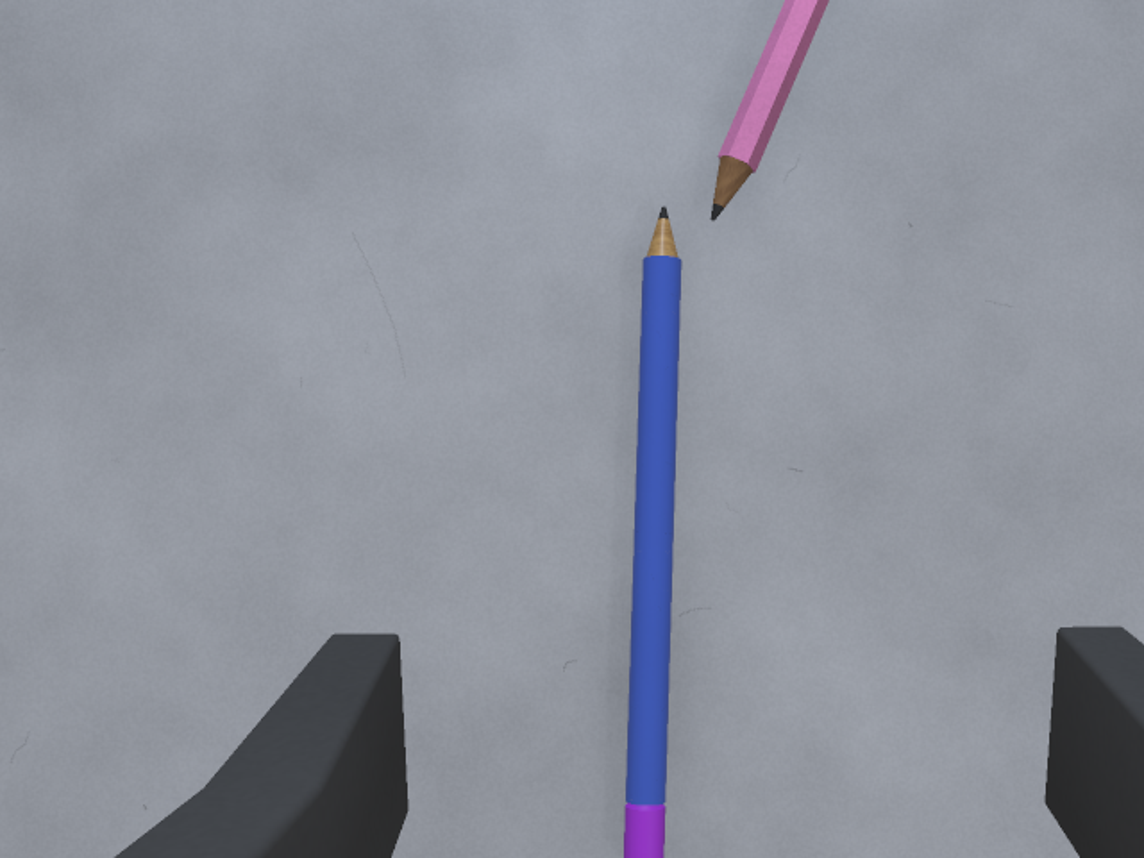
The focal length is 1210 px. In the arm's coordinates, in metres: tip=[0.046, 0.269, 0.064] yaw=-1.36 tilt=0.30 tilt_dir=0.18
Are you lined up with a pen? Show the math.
Pen: pixel (653, 547)
Where the gripper would land: (673, 618)
Offset right in the image ≈ -0.005 m
Offset up in the image ≈ 0.015 m
Image right, in the arm's axes = (cos(yaw), sin(yaw)) = (cos(-1.36), sin(-1.36)) = (0.209, -0.978)
Image up, in the arm's axes = (-sin(yaw), cos(yaw)) = (0.978, 0.209)
Move = offset right * image right + offset up * image up = -0.005 * (0.209, -0.978) + 0.015 * (0.978, 0.209) = (0.014, 0.008) m
Target = tip + move = (0.046, 0.269) + (0.014, 0.008) = (0.060, 0.277) m
Distance to move = sqrt(0.014^2 + 0.008^2) = 0.016 m
Lined up (within 0.02 m)? 0.016 < 0.02, so yes
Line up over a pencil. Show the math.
Pencil: pixel (765, 97)
Where the gripper would land: (673, 618)
Offset right in the image ≈ 0.020 m
Offset up in the image ≈ 0.111 m
Image right, in the arm's axes = (cos(yaw), sin(yaw)) = (cos(-1.36), sin(-1.36)) = (0.209, -0.978)
Image up, in the arm's axes = (-sin(yaw), cos(yaw)) = (0.978, 0.209)
Move = offset right * image right + offset up * image up = 0.020 * (0.209, -0.978) + 0.111 * (0.978, 0.209) = (0.113, 0.004) m
Target = tip + move = (0.046, 0.269) + (0.113, 0.004) = (0.159, 0.273) m
Distance to move = sqrt(0.113^2 + 0.004^2) = 0.113 m
Lined up to begin with (within 0.02 m)? 0.113 >= 0.02, so no
